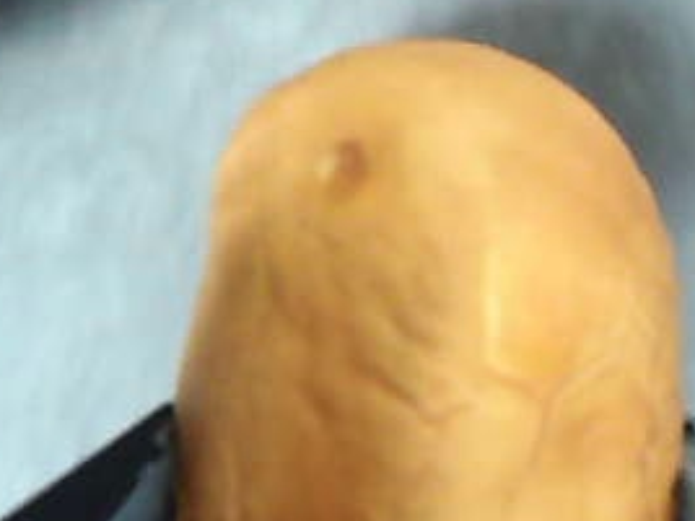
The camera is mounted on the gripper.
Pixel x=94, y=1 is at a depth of 17.2 cm.
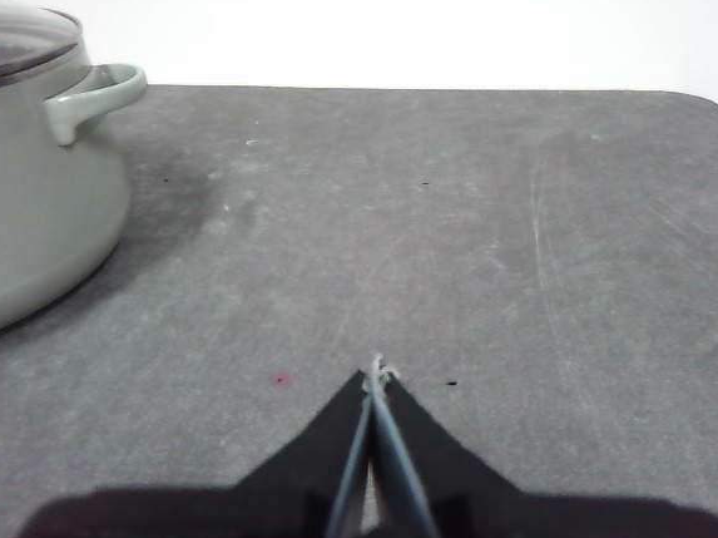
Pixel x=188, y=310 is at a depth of 34.2 cm.
